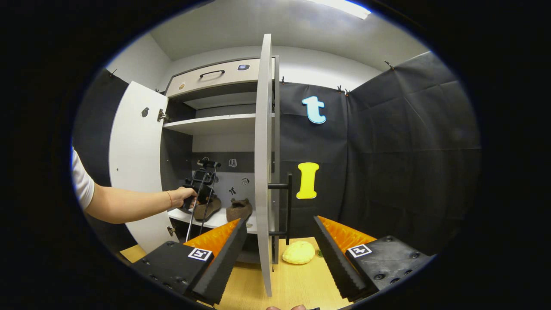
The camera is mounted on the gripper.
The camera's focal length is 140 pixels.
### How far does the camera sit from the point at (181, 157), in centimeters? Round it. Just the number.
61

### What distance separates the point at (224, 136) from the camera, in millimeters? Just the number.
729

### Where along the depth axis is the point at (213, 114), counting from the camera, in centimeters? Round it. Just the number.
71

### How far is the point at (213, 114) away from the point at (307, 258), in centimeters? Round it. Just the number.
106

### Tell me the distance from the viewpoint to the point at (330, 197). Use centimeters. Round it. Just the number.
105

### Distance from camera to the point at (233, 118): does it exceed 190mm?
yep

